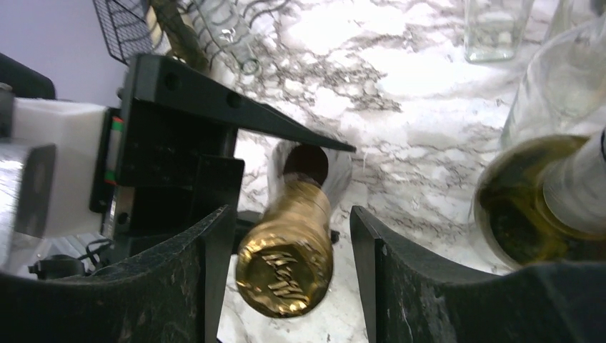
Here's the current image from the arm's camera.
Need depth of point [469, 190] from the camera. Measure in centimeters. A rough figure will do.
33 cm.

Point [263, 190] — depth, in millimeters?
446 mm.

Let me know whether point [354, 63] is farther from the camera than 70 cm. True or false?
False.

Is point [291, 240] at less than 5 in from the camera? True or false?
True.

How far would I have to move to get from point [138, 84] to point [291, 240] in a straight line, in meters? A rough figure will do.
0.10 m.

